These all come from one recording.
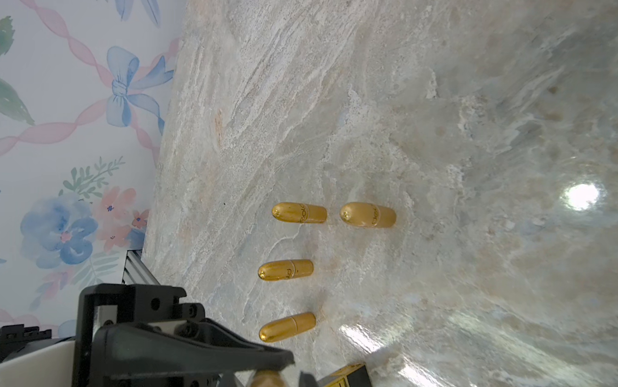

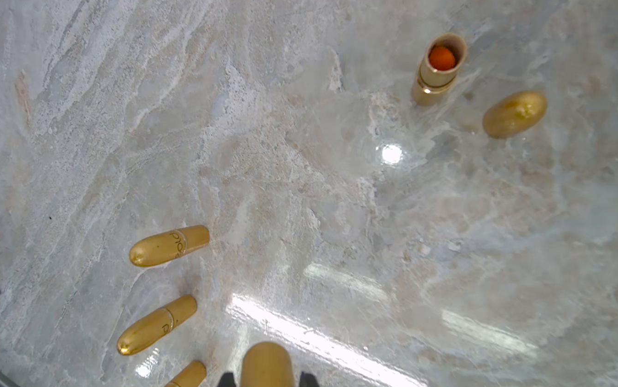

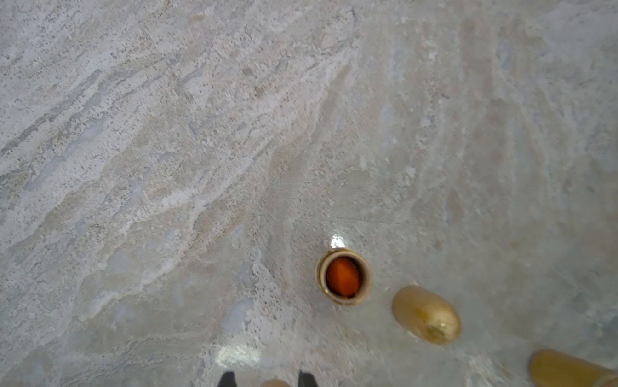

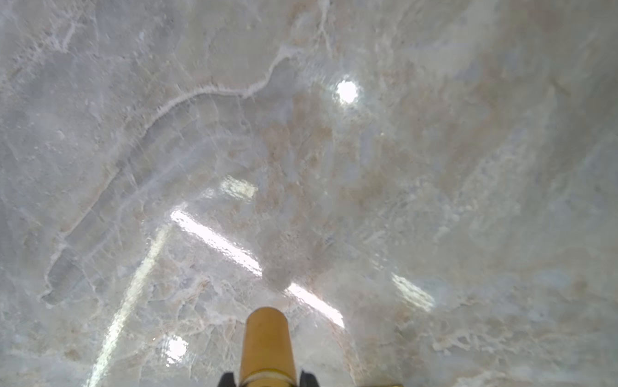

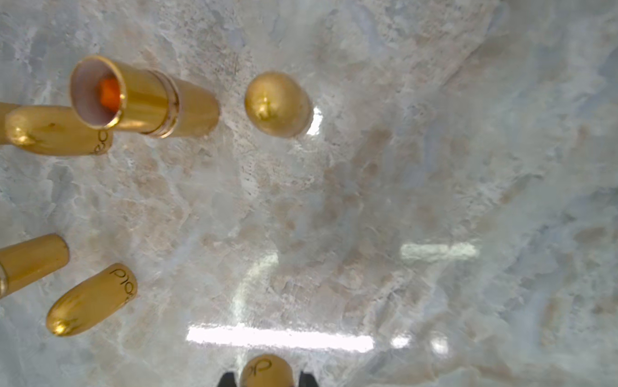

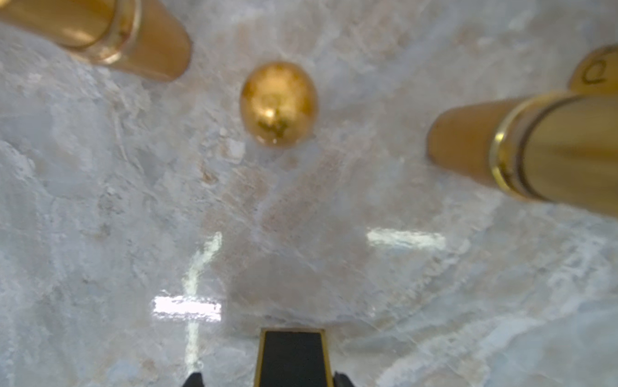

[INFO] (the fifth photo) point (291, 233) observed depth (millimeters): 135
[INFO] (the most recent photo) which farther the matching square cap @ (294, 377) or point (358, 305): point (358, 305)
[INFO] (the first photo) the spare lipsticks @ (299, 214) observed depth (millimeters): 308
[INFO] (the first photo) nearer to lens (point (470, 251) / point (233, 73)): point (470, 251)
